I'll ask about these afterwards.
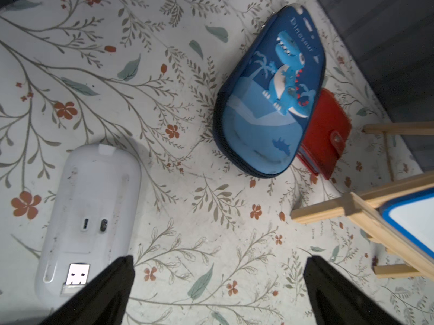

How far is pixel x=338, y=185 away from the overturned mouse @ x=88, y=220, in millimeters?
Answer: around 312mm
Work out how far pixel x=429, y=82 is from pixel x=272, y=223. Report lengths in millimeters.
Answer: around 389mm
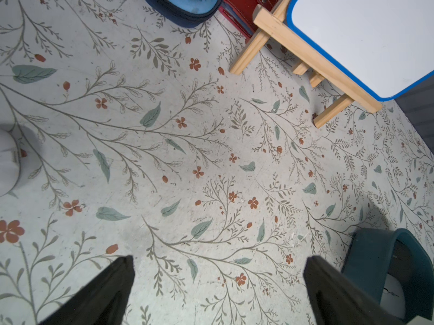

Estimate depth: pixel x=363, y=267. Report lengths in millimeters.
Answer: around 299mm
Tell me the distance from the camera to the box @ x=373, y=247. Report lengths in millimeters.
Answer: around 305mm
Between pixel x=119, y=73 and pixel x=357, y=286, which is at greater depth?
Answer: pixel x=357, y=286
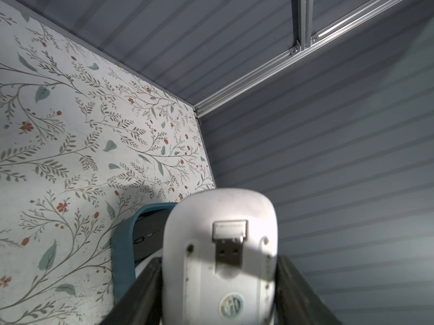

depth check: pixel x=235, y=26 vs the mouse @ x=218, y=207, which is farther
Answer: pixel x=235, y=26
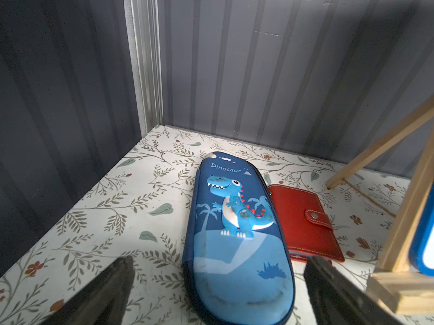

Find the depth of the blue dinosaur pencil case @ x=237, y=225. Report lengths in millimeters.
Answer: around 203mm
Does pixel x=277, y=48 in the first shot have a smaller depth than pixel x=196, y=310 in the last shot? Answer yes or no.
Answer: no
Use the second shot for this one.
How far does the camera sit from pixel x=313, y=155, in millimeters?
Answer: around 325mm
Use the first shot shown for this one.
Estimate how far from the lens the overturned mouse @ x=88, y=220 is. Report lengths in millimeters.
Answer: around 131mm
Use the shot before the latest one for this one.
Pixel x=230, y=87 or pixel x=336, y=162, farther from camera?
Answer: pixel x=230, y=87
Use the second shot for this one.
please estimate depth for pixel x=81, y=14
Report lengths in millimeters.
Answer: around 194mm
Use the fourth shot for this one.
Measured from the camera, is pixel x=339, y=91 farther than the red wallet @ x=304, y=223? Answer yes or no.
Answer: yes
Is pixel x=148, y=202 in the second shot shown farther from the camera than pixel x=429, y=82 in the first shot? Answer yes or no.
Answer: no
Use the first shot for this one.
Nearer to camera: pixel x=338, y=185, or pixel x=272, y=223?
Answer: pixel x=272, y=223
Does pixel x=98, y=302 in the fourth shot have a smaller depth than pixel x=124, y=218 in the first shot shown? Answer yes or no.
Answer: yes
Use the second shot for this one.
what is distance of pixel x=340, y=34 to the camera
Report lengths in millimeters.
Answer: around 212mm
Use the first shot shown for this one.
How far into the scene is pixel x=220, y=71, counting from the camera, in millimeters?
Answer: around 219mm
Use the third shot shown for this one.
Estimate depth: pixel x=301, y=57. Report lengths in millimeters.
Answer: around 651mm
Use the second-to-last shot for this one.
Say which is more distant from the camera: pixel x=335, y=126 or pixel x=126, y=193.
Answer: pixel x=335, y=126
